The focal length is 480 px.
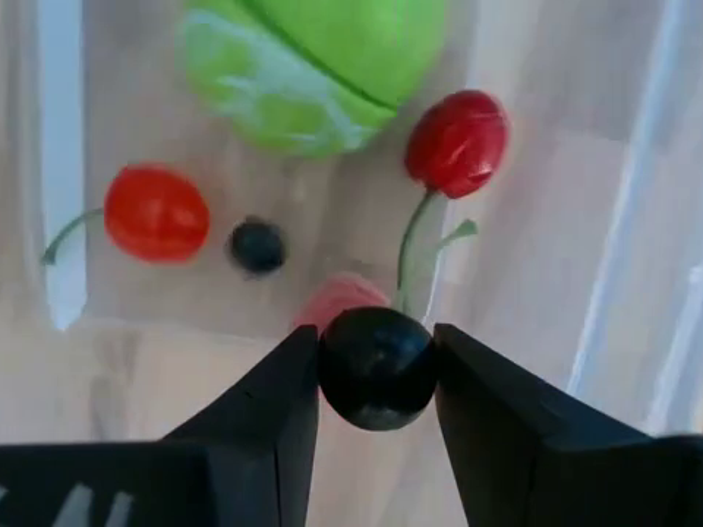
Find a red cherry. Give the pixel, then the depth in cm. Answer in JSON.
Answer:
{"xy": [459, 139], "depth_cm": 11.6}

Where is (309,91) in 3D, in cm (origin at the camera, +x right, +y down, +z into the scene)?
(-1.0, -4.0, 11.1)

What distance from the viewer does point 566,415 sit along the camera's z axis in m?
0.066

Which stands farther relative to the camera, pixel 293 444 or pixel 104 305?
pixel 104 305

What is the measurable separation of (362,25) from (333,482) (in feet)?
0.430

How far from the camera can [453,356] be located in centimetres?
8.9

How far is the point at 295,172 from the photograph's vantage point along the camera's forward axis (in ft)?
0.425

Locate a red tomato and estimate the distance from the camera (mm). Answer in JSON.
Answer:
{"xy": [154, 212], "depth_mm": 121}

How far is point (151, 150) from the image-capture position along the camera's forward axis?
12.8cm

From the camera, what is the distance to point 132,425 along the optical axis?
0.474 feet

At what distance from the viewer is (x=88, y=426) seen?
144 mm

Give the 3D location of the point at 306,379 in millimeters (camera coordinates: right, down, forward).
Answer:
(-8, 20, 82)

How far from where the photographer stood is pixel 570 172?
0.131m

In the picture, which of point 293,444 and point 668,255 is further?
point 668,255

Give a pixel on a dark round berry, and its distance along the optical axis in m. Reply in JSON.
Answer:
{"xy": [378, 368], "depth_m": 0.090}

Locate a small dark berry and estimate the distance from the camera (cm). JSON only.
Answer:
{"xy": [257, 243], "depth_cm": 13.0}

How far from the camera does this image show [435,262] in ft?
0.445

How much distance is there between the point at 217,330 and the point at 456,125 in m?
0.087

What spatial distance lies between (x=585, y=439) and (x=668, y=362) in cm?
10.7

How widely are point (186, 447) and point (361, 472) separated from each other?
0.413 ft
